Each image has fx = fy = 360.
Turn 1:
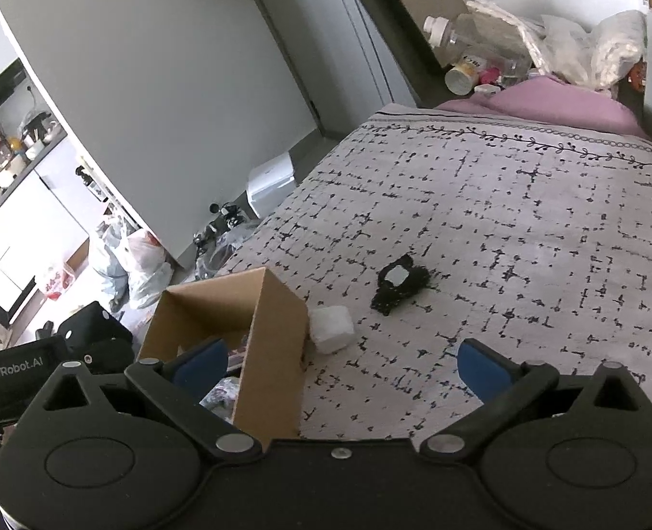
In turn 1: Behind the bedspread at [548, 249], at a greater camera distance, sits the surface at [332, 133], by 131.4 centimeters.
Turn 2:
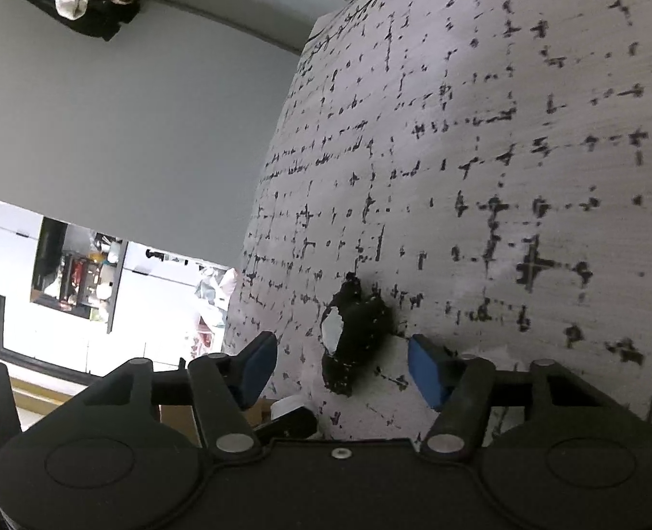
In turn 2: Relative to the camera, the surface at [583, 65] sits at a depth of 9.1 centimeters.
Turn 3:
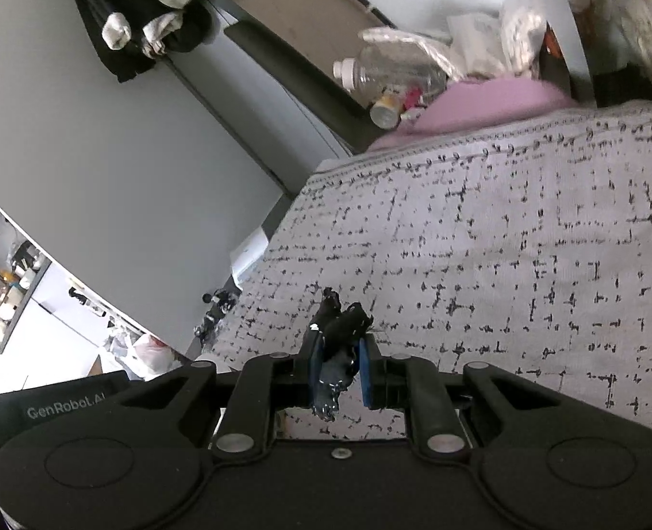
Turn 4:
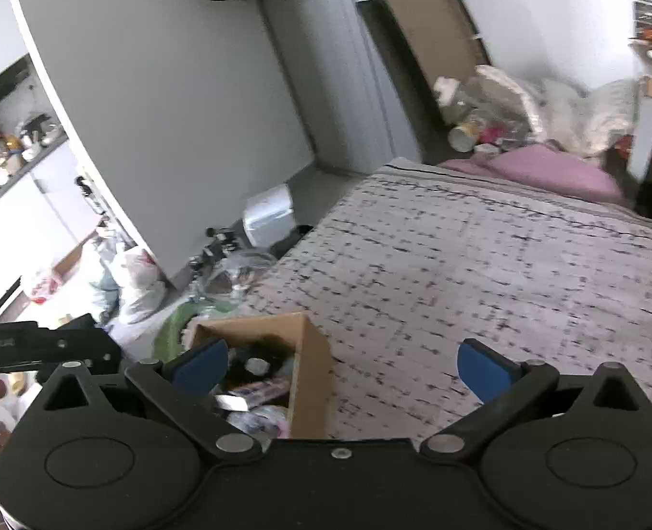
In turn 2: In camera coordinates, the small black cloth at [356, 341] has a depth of 17.9 centimeters.
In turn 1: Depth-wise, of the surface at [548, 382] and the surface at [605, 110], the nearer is the surface at [548, 382].
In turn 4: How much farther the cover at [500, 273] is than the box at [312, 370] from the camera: 7.0 centimeters.
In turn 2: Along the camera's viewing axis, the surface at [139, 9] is 96.9 centimeters out.
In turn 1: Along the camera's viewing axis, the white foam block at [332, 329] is 34.2 centimeters out.
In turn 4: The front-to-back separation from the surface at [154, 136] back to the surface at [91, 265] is 18.2 centimeters.
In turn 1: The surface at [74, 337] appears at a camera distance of 103.9 centimeters.
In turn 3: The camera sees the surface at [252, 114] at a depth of 138.2 centimeters.
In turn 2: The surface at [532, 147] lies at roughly 11.3 centimeters from the camera.
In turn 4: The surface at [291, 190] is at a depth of 169.5 centimeters.
